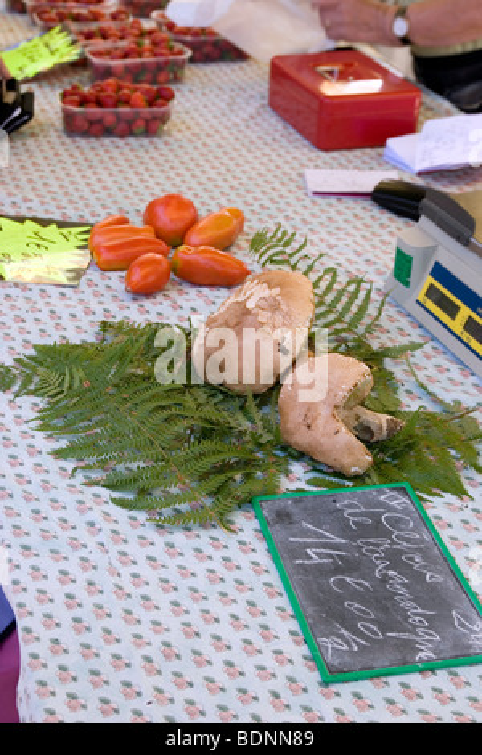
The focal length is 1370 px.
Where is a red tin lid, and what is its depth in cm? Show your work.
Position in the image: (343, 74)
Opposite edges: (273, 61), (415, 87)
Span in the image = √((415 − 273)² + (87 − 61)²) = 144 px
Real span ≈ 21.9 cm
Distance = focal length × real span / span in the image = 1370 × 21.9 / 144 = 208.4 cm
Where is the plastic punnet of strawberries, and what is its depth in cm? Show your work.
Position in the image: (116, 108)
Opposite edges: (63, 110), (171, 106)
Span in the image = √((171 − 63)² + (110 − 106)²) = 108 px
Real span ≈ 16.1 cm
Distance = focal length × real span / span in the image = 1370 × 16.1 / 108 = 204.2 cm
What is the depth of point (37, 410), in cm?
147.9
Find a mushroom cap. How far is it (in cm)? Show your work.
Position in the image: (256, 331)
Opposite edges: (208, 381), (307, 278)
Span in the image = √((307 − 208)² + (381 − 278)²) = 143 px
Real span ≈ 15.3 cm
Distance = focal length × real span / span in the image = 1370 × 15.3 / 143 = 146.6 cm
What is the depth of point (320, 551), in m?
1.34
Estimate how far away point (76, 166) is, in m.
1.98
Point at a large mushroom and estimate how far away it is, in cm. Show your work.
Position in the image: (333, 413)
Opposite edges: (302, 362), (365, 471)
Span in the image = √((365 − 302)² + (471 − 362)²) = 126 px
Real span ≈ 13.0 cm
Distance = focal length × real span / span in the image = 1370 × 13.0 / 126 = 141.3 cm
